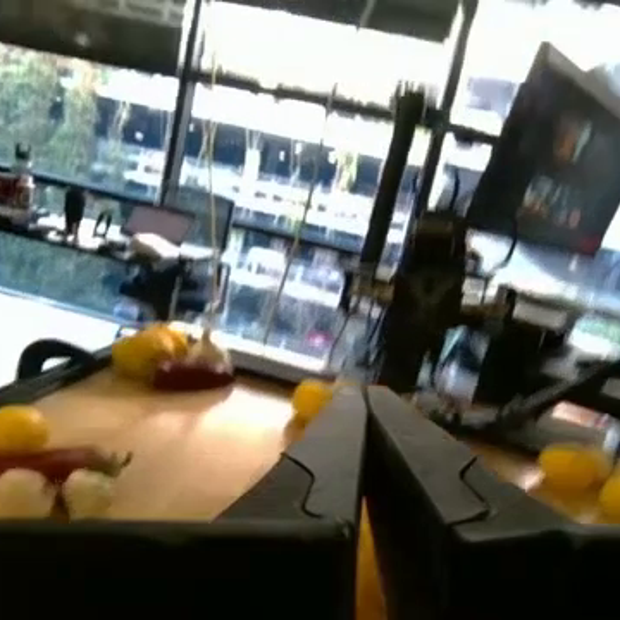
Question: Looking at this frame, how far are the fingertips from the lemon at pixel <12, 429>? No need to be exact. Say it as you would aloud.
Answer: Forty-one centimetres.

